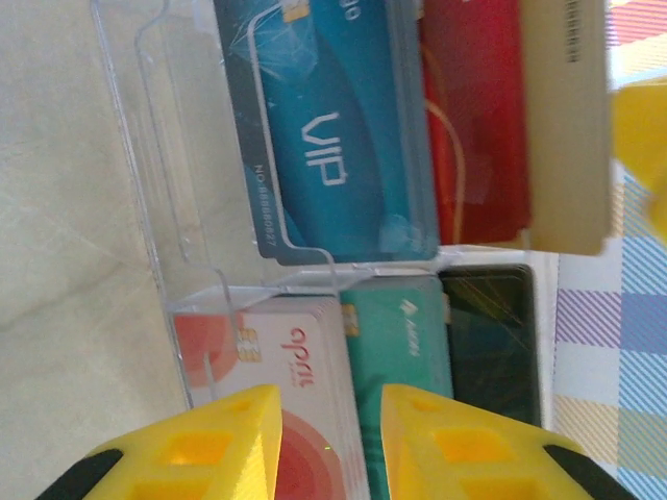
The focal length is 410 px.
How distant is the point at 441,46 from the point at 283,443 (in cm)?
13.2

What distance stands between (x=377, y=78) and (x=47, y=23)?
0.093 m

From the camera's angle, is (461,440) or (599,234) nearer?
(461,440)

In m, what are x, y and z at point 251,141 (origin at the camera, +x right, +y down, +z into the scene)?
(-0.024, -0.034, 0.127)

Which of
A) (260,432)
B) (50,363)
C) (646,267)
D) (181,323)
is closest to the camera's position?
(260,432)

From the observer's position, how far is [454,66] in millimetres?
119

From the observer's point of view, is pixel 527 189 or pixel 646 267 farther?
pixel 646 267

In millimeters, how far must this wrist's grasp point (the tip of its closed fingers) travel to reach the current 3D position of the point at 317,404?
36

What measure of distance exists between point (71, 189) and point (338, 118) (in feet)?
0.263

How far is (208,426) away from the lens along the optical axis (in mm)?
70

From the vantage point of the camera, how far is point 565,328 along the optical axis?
2.227 feet

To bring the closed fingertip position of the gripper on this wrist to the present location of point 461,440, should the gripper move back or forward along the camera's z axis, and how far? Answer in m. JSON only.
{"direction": "back", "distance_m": 0.022}

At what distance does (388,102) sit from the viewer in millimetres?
114

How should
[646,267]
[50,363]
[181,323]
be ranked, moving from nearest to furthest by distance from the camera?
1. [50,363]
2. [181,323]
3. [646,267]

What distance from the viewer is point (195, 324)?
13.5 centimetres

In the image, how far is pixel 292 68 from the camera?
0.119 meters

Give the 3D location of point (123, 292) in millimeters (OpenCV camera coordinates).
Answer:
(-65, 13, 130)

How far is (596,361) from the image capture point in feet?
2.113

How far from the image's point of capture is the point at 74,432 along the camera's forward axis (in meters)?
0.120

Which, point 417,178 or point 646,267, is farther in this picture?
point 646,267

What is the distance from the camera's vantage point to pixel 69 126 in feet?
0.385

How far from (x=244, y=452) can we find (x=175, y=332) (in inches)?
3.43

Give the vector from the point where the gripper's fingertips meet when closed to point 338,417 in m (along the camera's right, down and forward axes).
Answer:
(0.003, 0.017, 0.035)

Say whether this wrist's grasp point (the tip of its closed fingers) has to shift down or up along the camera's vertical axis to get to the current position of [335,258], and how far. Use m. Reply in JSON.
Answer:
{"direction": "up", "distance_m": 0.033}

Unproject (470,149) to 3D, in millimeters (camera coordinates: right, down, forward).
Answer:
(43, -30, 122)

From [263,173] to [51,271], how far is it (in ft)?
0.219

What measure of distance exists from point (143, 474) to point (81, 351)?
8.0 cm
